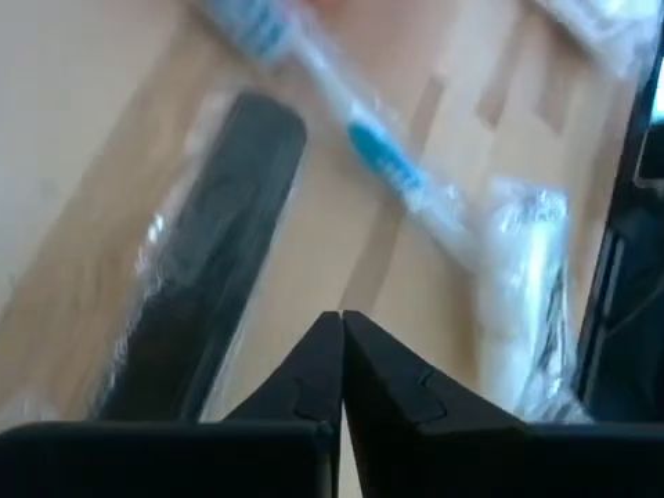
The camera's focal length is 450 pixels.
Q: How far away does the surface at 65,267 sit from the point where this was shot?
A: 4.5 inches
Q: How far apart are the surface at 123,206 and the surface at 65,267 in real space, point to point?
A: 0.9 inches
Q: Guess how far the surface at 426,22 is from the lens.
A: 7.6 inches
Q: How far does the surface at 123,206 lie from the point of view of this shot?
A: 4.9 inches
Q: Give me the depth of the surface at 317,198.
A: 6.3 inches
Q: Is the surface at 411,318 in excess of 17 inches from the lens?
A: no
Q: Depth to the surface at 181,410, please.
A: 5.1 inches
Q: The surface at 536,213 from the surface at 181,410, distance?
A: 5.7 inches
